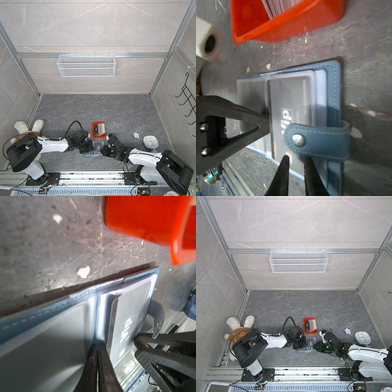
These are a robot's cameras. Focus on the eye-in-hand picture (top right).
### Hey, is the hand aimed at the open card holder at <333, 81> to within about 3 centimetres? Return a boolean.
False

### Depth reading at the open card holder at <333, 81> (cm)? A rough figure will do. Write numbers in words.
Eight centimetres

